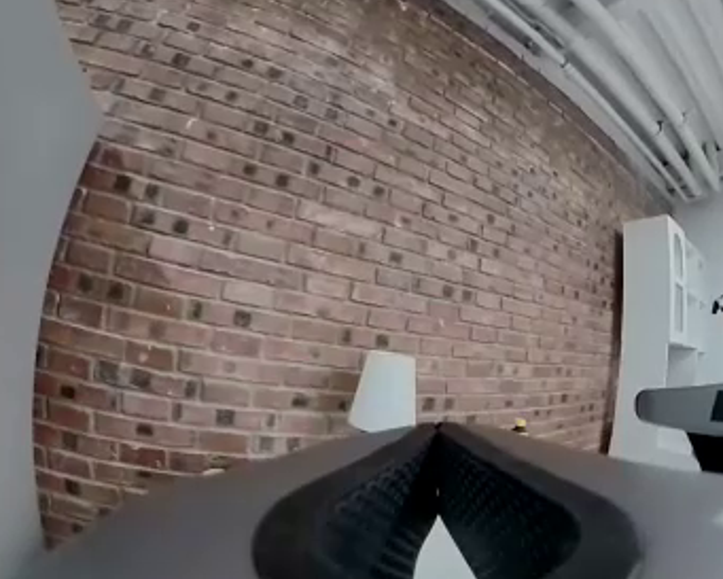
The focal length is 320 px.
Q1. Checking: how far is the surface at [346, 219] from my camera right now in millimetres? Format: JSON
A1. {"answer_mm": 864}

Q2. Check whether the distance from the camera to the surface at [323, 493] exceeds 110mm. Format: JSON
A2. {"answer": false}

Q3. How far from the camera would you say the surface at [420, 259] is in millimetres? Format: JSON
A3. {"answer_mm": 943}

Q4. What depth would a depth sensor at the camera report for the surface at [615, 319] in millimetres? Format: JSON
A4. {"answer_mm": 1383}

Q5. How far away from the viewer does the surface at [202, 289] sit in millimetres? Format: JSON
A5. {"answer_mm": 733}

